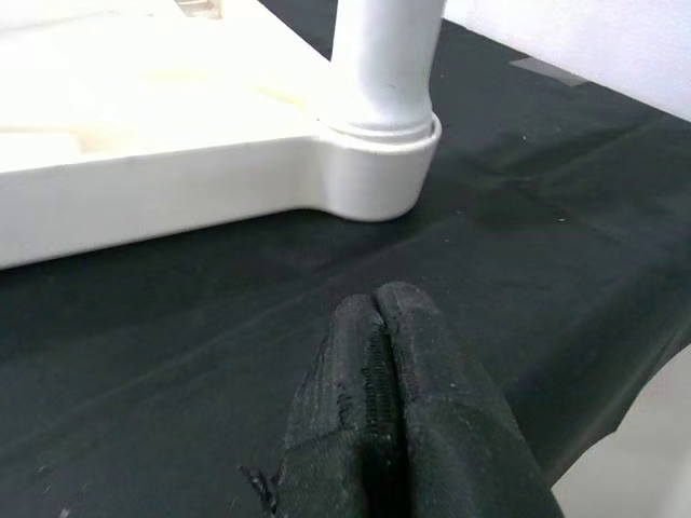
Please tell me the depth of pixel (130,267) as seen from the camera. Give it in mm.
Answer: 179
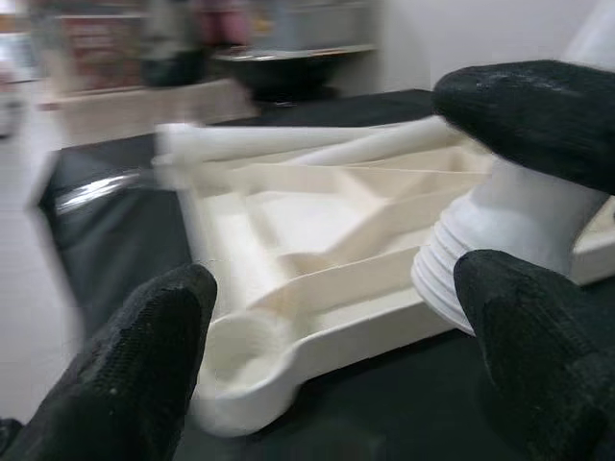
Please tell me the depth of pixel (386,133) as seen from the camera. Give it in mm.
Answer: 440
